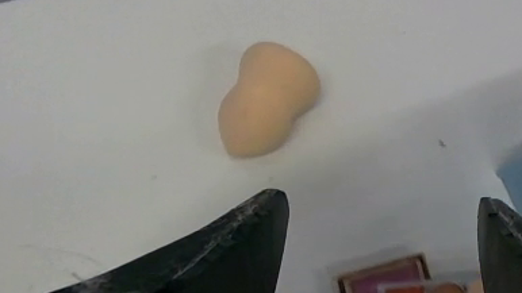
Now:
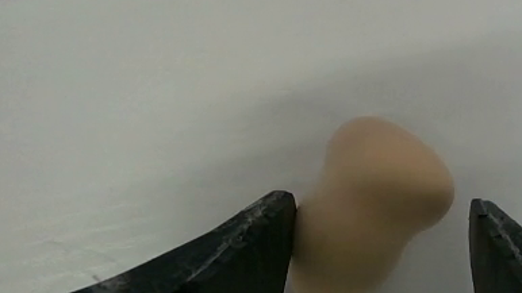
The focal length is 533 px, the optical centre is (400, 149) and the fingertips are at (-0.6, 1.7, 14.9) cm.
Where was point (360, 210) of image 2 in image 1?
[261, 97]
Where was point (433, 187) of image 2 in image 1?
[307, 83]
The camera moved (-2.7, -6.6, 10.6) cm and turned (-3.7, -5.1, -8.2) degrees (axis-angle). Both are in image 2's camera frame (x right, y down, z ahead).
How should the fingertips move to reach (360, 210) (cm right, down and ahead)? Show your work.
Match in image 1: (261, 97)
Lens distortion: small
Without the rotation = (261, 97) rotated by (3.7, 5.1, 8.2) degrees = (321, 48)
Disparity in y = 48 - 210 = -162 px
Pixels from centre = 48 - 149 = -101 px
Depth = (focal length · move down - pixels from centre · move ahead) / disparity = (533 · (-6.6) - (-101) · 10.6) / (-162) = (-3517.8 - (-1070.6)) / (-162) = -2447.2 / (-162) = 15.1 cm
Right of the camera = (x - centre x) · depth / focal length = (360 - 400) · 15.1 / 533 = -1.1 cm
Down from the camera = (y - centre y) · depth / focal length = (210 - 149) · 15.1 / 533 = 1.7 cm
From the fingertips = (right, down, depth) - fingertips = (-1.1, 1.7, 15.1) - (-0.6, 1.7, 14.9) = (-0.5, 0.0, 0.2) cm
Between the fingers? yes
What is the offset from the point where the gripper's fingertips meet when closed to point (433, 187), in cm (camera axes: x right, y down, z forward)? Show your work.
Match in image 1: (307, 83)
Lens distortion: small
Without the rotation = (307, 83) rotated by (3.7, 5.1, 8.2) degrees = (367, 39)
Disparity in y = 39 - 187 = -148 px
Pixels from centre = 39 - 149 = -110 px
Depth = (focal length · move down - pixels from centre · move ahead) / disparity = (533 · (-6.6) - (-110) · 10.6) / (-148) = (-3517.8 - (-1166)) / (-148) = -2351.8 / (-148) = 15.9 cm
Right of the camera = (x - centre x) · depth / focal length = (433 - 400) · 15.9 / 533 = 1.0 cm
Down from the camera = (y - centre y) · depth / focal length = (187 - 149) · 15.9 / 533 = 1.1 cm
From the fingertips = (right, down, depth) - fingertips = (1.0, 1.1, 15.9) - (-0.6, 1.7, 14.9) = (1.6, -0.6, 1.0) cm
Between the fingers? maybe
